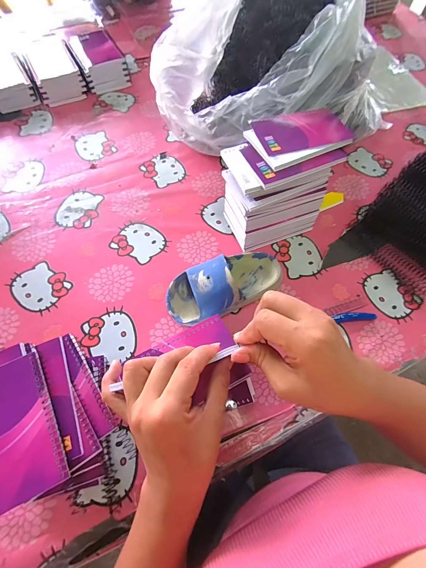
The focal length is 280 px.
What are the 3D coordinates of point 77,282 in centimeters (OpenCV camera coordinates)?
(-20.9, -0.1, 43.9)

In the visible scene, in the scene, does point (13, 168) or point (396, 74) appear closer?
point (13, 168)

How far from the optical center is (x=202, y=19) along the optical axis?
486 mm

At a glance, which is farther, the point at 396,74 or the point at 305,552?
the point at 396,74

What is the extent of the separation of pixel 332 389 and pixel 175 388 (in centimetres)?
11.9

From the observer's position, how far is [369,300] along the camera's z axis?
429mm

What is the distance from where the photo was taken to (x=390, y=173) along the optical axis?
547 mm

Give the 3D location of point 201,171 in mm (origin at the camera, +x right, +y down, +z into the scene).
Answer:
(-22, -213, 547)

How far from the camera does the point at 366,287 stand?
44.0 cm

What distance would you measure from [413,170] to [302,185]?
257 mm

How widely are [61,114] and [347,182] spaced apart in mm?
609

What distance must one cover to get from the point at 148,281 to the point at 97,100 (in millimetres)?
476

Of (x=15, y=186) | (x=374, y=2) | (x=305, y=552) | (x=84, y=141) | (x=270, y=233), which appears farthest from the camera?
(x=374, y=2)

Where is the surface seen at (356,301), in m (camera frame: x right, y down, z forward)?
(0.219, 0.028, 0.427)

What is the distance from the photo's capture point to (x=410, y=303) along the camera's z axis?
0.426 metres

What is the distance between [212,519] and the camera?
0.385 meters

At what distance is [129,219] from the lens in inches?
19.38

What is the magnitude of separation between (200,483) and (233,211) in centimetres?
36.8

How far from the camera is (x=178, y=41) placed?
49.2 centimetres

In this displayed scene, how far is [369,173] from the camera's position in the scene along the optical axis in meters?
0.558

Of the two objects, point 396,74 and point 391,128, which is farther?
point 396,74

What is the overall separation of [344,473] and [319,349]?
13.0 cm

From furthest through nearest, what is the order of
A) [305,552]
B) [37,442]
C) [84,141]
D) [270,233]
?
1. [84,141]
2. [270,233]
3. [37,442]
4. [305,552]
